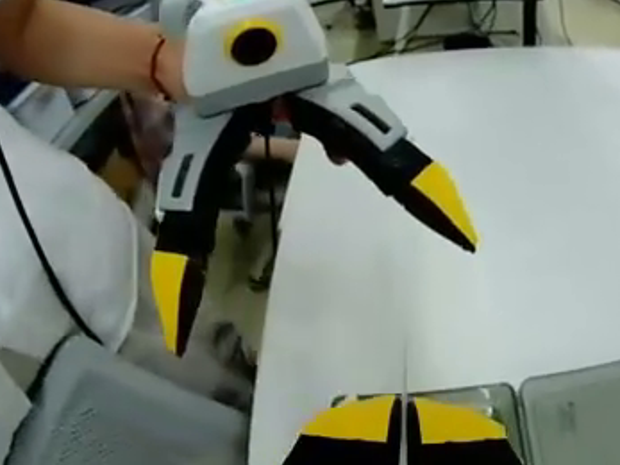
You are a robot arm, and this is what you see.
1. distance camera pixel x=336, y=2
[centimeters] Round it.
391
2. How far back from the lens is pixel x=556, y=242 (centimeters)? Round it.
30
3. Give the depth of pixel x=204, y=102 relative to the camera. [centimeters] Round it.
19
4. In this picture, how far from the camera is pixel x=97, y=131 (centimeters)? Round it.
138
